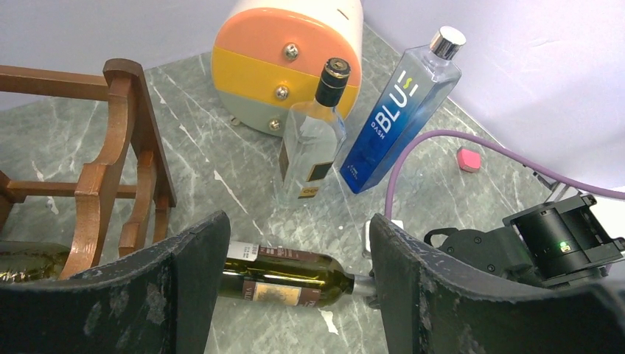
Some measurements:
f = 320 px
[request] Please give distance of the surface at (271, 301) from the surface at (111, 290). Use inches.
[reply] A string stretched from the surface at (271, 301) to the surface at (111, 290) would measure 14.1 inches.
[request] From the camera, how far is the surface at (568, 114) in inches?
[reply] From where the picture was taken, the surface at (568, 114) is about 26.7 inches away.
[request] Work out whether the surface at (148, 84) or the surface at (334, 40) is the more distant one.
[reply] Looking at the surface at (148, 84) and the surface at (334, 40), the one further back is the surface at (148, 84).
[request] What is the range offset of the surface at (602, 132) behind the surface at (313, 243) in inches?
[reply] The depth of the surface at (602, 132) exceeds that of the surface at (313, 243) by 5.0 inches.
